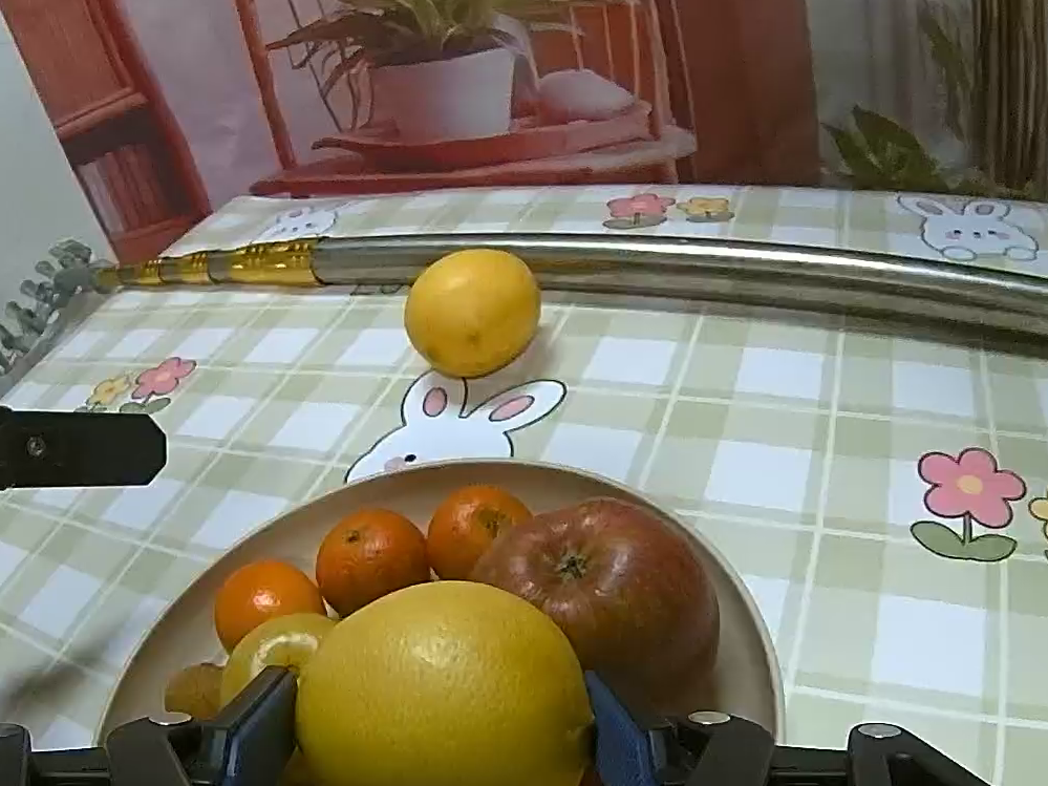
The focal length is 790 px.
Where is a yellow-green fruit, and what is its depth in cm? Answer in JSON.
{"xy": [444, 715], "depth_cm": 11.4}
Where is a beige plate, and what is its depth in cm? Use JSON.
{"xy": [747, 666], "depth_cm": 18.7}
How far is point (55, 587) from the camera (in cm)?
33.9
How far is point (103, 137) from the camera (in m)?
0.813
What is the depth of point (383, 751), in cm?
11.4
